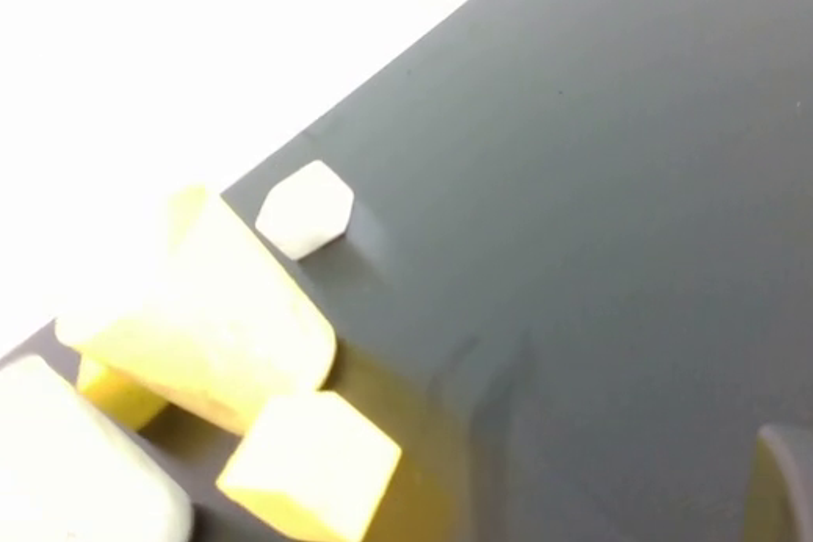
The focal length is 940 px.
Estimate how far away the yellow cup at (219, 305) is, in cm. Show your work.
Actual span ≈ 6.3 cm
Edge pixels: (136, 380), (273, 258)
Span in pixels = √((273 - 136)² + (380 - 258)²) = 183 px
Depth = focal length · actual span / span in pixels = 940 · 6.3 / 183 = 32.4 cm
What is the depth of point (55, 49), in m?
0.549
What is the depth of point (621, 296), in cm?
28.3
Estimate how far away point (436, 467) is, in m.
0.283
